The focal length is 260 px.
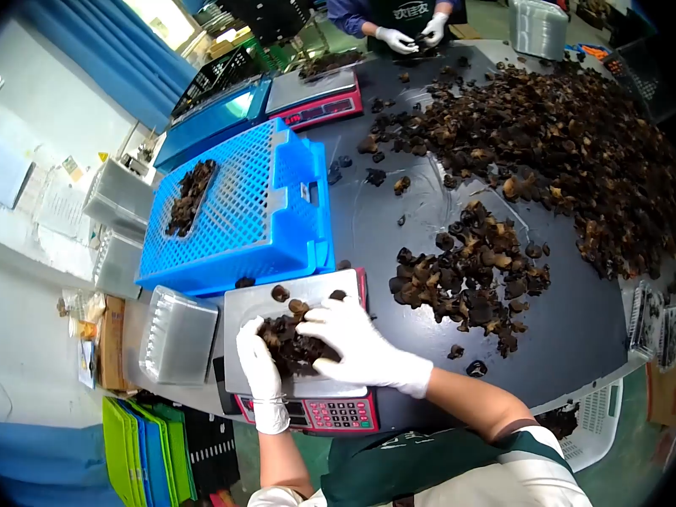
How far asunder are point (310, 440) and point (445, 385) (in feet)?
3.211

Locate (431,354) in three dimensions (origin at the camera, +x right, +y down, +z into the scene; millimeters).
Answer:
(180, 192, 449)

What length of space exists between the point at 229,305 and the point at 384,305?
31.9cm

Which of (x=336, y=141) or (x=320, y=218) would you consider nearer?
(x=320, y=218)

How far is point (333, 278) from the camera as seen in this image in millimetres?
456

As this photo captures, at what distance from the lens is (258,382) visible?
34.5 cm

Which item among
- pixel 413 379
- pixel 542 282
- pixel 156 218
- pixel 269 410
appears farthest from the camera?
pixel 156 218

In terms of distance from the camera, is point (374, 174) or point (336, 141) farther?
point (336, 141)

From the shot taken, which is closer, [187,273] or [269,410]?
[269,410]

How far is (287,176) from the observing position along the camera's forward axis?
1.837 feet

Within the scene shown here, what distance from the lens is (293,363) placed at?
1.293 feet

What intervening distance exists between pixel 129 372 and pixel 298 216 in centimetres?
101.2

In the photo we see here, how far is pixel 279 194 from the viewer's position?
0.482 metres

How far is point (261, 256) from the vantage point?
0.501 m

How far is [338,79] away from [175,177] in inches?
22.45

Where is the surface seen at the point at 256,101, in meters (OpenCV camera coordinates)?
(-0.248, -0.474, 0.680)

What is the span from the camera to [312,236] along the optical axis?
560 mm

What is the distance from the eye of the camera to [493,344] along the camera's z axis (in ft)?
1.336

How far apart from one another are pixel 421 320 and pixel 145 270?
688 millimetres

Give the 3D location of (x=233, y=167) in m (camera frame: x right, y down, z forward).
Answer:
(-0.249, -0.208, 0.562)

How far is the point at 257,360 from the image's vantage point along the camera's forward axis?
350mm

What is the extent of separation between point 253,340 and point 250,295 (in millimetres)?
161

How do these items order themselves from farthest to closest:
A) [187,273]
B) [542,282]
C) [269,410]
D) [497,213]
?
[187,273], [497,213], [542,282], [269,410]
